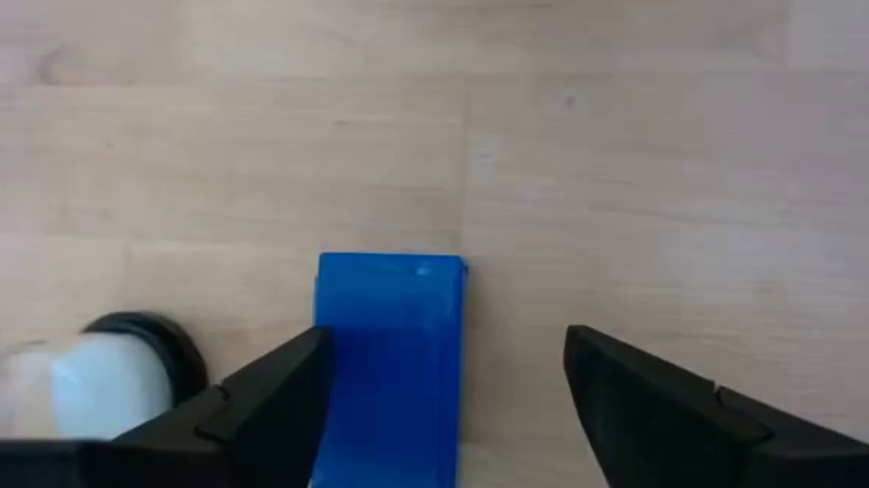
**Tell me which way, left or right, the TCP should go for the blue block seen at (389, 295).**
left

